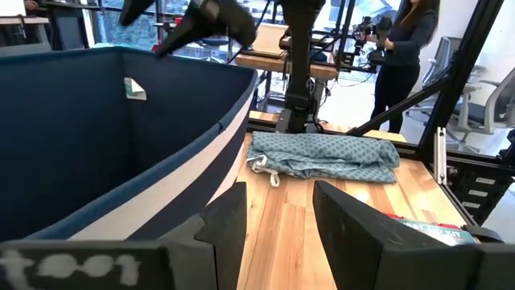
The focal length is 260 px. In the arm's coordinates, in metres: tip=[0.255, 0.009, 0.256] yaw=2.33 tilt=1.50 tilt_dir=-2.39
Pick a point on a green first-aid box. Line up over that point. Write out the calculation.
Green first-aid box: at (453, 237)
Where the gripper would land: below the image
Gap right in the image: about 0.320 m
Gap up in the image: about 0.224 m
Image right, in the arm's axes = (cos(yaw), sin(yaw)) = (cos(2.33), sin(2.33)) = (-0.688, 0.725)
Image up, in the arm's axes = (-sin(yaw), cos(yaw)) = (-0.725, -0.688)
Move = gap right * image right + gap up * image up = 0.320 * (-0.688, 0.725) + 0.224 * (-0.725, -0.688) = (-0.383, 0.078) m
New position = tip + move = (0.255, 0.009) + (-0.383, 0.078) = (-0.128, 0.087) m
Length of the move = sqrt((-0.383)^2 + 0.078^2) = 0.391 m
Lined up before the move (within 0.02 m)? 0.391 >= 0.02, so no
